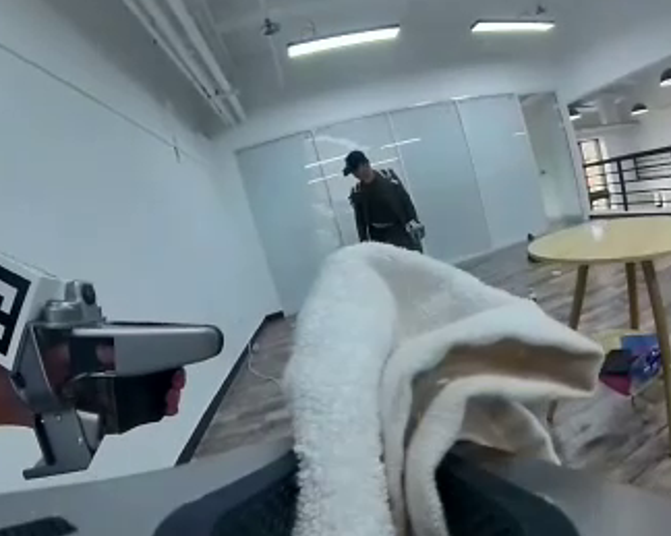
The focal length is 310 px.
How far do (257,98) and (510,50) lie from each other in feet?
13.176

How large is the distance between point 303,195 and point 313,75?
5.478 ft

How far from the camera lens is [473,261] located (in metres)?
4.134

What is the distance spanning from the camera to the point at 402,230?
2661mm

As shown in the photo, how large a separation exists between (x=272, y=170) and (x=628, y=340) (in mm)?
4116

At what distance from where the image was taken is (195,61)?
2410 mm

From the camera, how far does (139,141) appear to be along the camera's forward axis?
2.082 m

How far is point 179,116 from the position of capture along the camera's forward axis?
2.952 metres

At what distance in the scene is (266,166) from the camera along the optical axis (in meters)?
4.110

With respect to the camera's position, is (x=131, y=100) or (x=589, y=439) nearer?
(x=589, y=439)

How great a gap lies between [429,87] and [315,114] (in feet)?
5.594

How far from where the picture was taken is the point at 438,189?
4300 mm

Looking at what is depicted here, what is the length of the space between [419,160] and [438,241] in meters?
1.200

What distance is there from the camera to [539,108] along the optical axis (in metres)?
4.547

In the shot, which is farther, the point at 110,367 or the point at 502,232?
the point at 502,232

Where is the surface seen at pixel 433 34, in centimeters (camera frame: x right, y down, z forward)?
(135.6, -343.3, 382.5)

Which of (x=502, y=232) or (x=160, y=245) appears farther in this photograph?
(x=502, y=232)

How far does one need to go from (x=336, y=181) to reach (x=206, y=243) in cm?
203.4

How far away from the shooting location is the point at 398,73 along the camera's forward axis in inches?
157.74

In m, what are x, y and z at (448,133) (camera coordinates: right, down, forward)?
(1.619, -1.991, 4.201)

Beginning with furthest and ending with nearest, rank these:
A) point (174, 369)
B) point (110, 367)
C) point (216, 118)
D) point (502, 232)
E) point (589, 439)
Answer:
point (502, 232)
point (216, 118)
point (589, 439)
point (174, 369)
point (110, 367)

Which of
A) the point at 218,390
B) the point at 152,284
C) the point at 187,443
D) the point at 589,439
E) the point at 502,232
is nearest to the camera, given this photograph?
the point at 589,439

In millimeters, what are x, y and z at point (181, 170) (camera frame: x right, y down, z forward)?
(-1446, -909, 2745)
